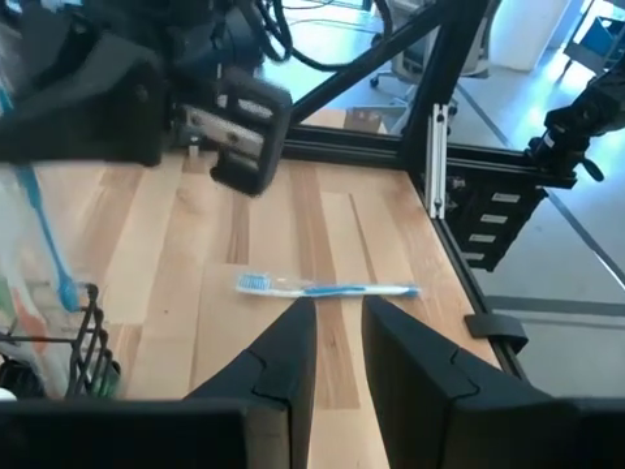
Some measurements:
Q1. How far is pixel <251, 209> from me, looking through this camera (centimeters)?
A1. 49.9 centimeters

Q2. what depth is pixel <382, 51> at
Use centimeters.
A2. 51.9 centimeters

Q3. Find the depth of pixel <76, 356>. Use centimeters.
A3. 22.4 centimeters

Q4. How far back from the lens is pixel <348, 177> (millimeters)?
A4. 589 millimeters

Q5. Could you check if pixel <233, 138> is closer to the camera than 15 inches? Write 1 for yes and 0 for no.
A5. 1

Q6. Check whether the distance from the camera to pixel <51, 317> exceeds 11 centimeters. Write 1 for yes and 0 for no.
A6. 1

